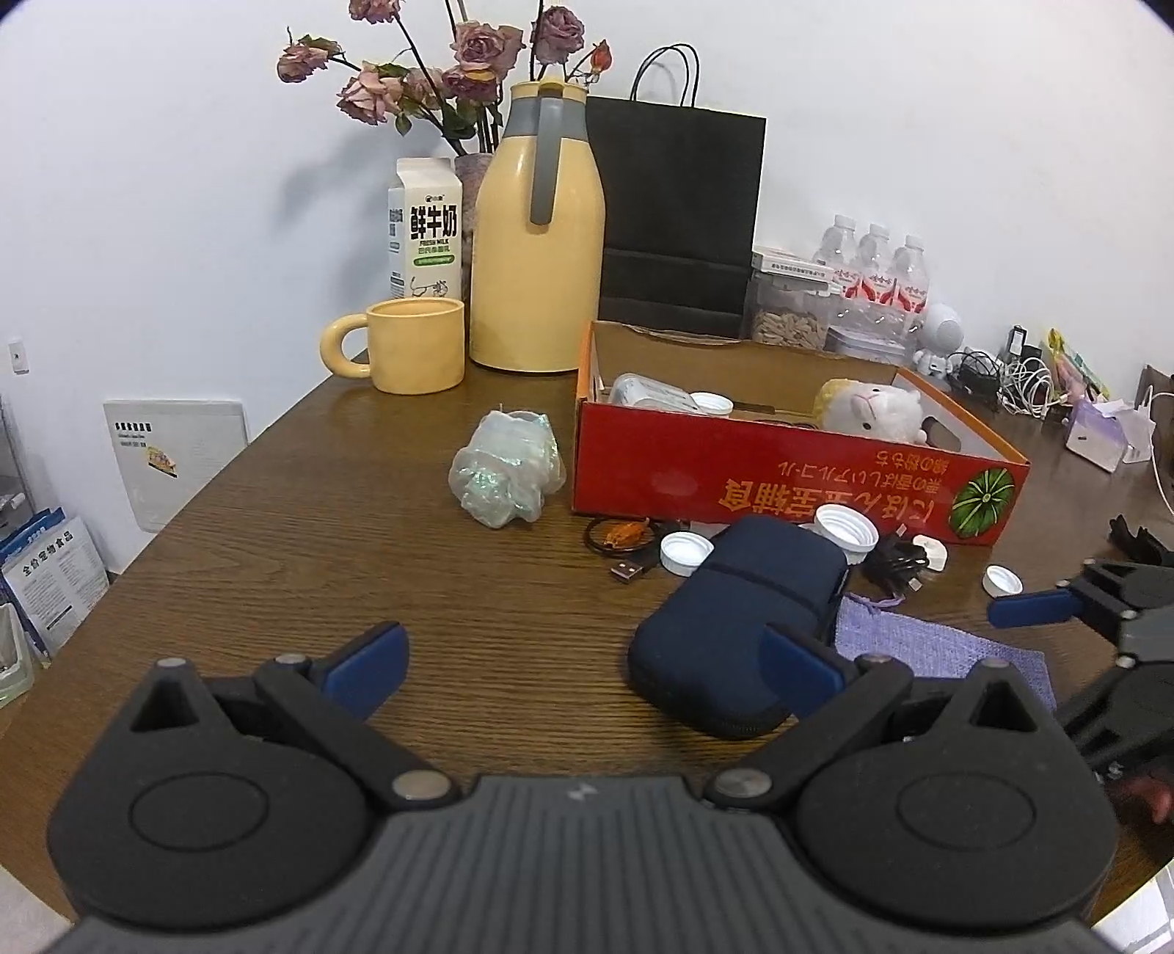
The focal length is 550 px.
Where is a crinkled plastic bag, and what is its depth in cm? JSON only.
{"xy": [511, 465], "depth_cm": 28.4}
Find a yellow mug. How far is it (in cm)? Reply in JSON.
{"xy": [413, 336], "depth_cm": 46.6}
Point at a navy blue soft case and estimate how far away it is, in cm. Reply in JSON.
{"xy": [776, 574], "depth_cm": 24.6}
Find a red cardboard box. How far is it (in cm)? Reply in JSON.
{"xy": [662, 465], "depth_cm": 30.7}
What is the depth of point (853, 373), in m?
0.500
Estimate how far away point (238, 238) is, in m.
0.714
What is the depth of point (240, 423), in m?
0.872
